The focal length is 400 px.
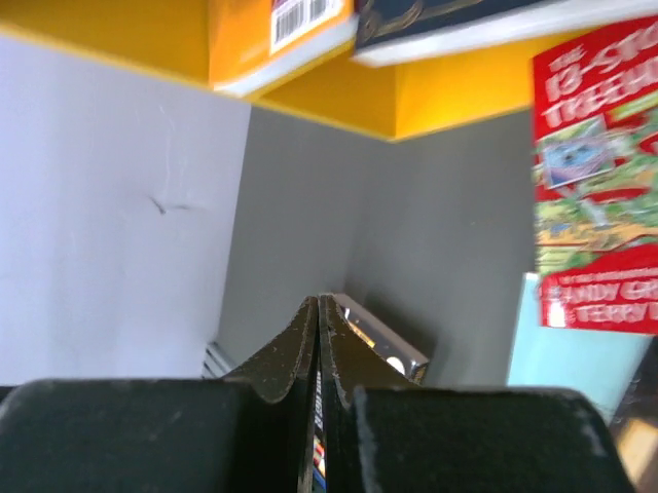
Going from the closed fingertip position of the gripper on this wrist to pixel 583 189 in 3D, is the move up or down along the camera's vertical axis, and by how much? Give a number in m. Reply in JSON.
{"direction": "up", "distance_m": 0.060}

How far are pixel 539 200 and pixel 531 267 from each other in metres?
0.06

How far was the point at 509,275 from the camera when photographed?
1.103ft

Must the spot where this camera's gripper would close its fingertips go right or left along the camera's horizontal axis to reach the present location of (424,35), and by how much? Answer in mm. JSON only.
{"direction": "right", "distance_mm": 42}

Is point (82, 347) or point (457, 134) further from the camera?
point (82, 347)

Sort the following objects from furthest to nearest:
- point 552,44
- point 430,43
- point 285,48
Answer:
point 552,44, point 285,48, point 430,43

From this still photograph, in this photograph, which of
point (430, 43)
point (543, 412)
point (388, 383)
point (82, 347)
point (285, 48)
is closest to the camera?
point (543, 412)

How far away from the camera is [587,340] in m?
0.27

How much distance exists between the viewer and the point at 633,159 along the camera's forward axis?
0.794 ft

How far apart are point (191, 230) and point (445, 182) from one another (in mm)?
460

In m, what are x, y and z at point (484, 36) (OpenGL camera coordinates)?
(0.059, 0.081, -0.152)

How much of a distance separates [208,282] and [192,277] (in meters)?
0.03

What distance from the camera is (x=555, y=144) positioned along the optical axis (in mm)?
279

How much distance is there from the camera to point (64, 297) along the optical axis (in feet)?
1.94

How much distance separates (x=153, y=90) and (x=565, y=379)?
2.010 ft

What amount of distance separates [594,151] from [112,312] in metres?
0.67

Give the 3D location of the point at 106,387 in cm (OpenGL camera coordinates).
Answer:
(-1.9, -1.2, -3.4)

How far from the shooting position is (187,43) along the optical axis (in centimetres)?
27.4

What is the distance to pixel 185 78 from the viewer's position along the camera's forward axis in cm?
27.7

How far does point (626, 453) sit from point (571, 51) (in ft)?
0.86

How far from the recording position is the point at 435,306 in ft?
1.28

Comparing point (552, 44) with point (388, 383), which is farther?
point (552, 44)

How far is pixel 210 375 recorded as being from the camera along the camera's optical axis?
2.504 ft

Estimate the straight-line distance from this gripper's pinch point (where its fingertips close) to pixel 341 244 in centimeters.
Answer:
34.6

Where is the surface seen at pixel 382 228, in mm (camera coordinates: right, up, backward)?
(59, 24, -442)

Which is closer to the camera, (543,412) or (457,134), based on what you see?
(543,412)

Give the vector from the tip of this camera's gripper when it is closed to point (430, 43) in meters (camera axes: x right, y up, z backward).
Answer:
(0.046, 0.106, -0.016)
